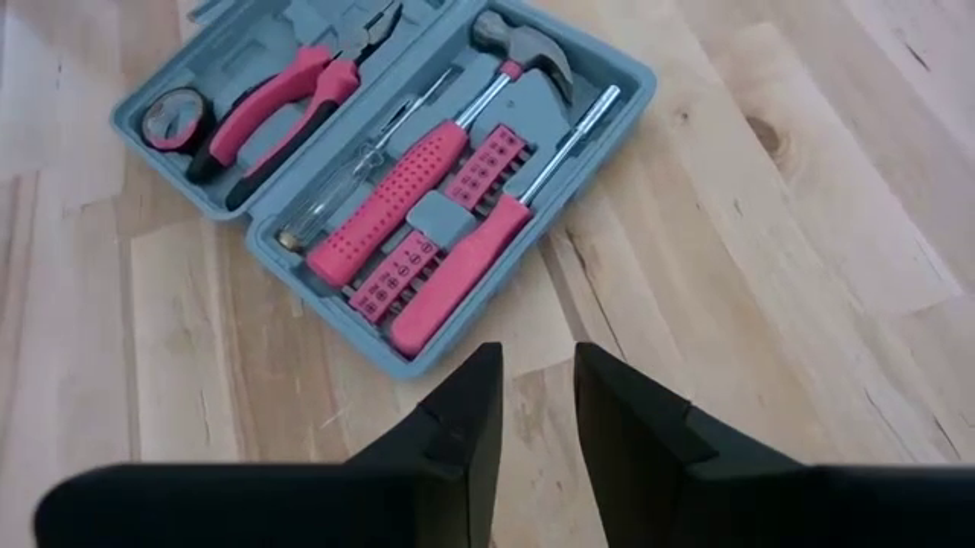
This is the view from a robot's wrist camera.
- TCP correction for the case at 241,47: 173 mm left; 83 mm up
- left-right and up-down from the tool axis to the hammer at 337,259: 86 mm left; 21 mm down
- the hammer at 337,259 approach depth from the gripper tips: 133 mm
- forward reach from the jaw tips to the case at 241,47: 253 mm
